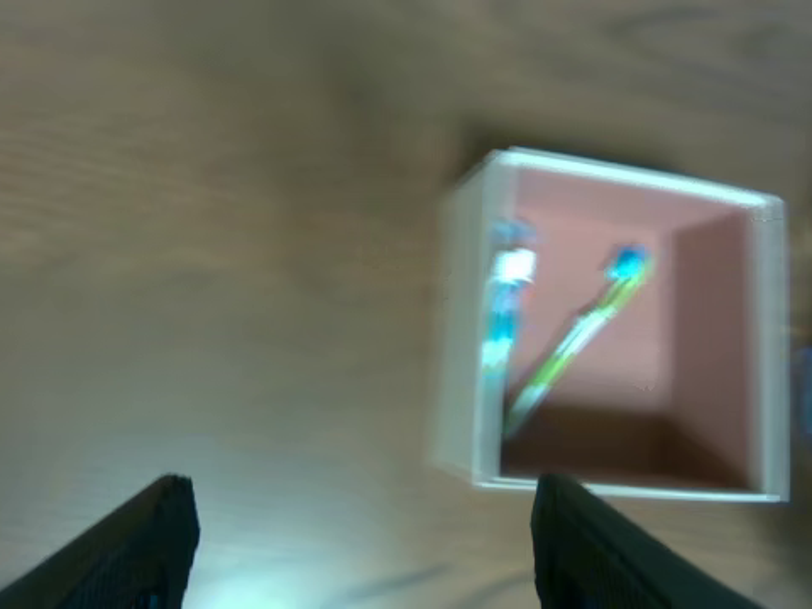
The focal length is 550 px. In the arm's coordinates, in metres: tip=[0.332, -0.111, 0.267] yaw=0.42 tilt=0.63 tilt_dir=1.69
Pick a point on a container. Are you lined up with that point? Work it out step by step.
Container: at (660, 422)
Going straight down, the gripper lands at: (261, 413)
Gap right in the image ≈ 0.302 m
Gap up in the image ≈ -0.007 m
Image right, in the arm's axes = (cos(yaw), sin(yaw)) = (cos(0.42), sin(0.42)) = (0.913, 0.408)
Image up, in the arm's axes = (-sin(yaw), cos(yaw)) = (-0.408, 0.913)
Move = gap right · image right + gap up · image up = 0.302 · (0.913, 0.408) + (-0.007) · (-0.408, 0.913) = (0.279, 0.117) m
Goal = tip + move = (0.332, -0.111) + (0.279, 0.117) = (0.611, 0.006) m
Distance to move = √(0.279² + 0.117²) = 0.303 m
Lined up (within 0.02 m)? 0.303 ≥ 0.02, so no
